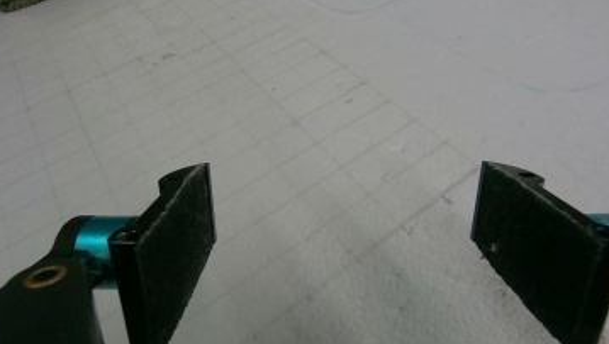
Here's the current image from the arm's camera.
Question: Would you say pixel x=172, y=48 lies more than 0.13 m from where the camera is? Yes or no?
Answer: yes

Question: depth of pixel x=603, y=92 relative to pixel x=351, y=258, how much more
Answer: 0.042 m

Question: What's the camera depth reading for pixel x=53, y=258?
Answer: 0.072 m

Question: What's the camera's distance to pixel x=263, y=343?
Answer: 0.130 m

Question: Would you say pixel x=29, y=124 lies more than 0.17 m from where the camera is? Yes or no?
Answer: yes

